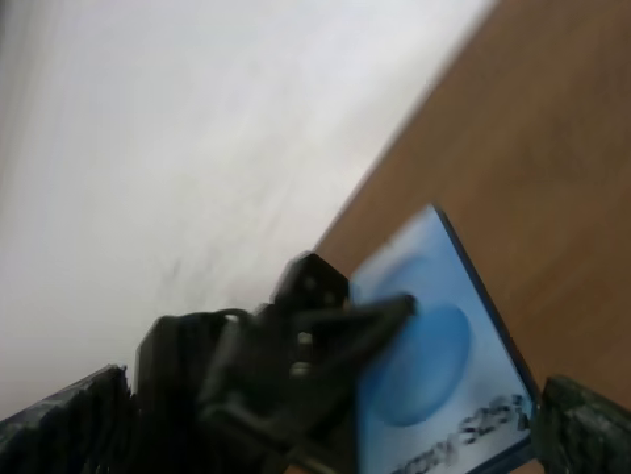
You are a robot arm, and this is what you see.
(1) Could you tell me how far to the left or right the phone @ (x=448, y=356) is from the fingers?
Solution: Right 44 mm
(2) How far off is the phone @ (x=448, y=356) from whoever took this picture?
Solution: 170 mm
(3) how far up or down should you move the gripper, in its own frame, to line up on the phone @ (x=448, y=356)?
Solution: Down 43 mm
